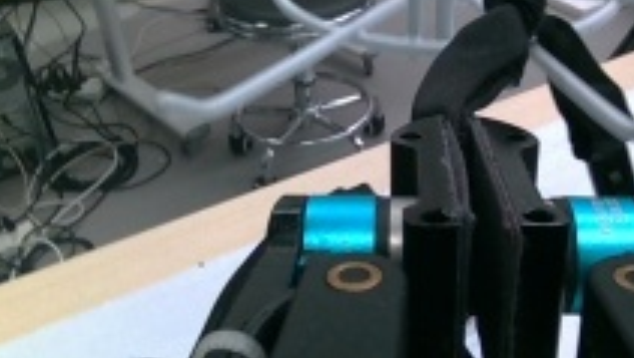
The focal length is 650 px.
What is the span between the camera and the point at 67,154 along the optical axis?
1.688m

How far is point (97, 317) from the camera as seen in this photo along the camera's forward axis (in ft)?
1.208

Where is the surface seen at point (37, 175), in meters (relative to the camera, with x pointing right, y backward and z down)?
(-0.646, -1.612, -0.010)

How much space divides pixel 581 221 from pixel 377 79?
1848 millimetres

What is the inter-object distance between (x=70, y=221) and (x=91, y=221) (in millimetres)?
44

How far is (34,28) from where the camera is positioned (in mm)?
2340

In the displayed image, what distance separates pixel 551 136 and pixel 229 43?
73.00 inches

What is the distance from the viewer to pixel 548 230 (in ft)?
0.258

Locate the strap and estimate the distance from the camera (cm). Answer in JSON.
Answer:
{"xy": [503, 55], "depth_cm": 14.0}

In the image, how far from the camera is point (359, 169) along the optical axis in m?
0.478

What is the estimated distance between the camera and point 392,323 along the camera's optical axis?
64 mm

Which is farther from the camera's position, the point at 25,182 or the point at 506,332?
the point at 25,182

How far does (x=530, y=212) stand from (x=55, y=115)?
194.8 cm

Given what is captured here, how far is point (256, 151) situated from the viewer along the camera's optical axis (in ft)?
5.554

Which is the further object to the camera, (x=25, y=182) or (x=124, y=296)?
(x=25, y=182)

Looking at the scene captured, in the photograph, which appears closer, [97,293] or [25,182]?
[97,293]

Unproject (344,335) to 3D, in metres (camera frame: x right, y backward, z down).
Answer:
(0.003, -0.063, 0.015)

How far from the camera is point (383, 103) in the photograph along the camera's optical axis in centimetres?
178.0
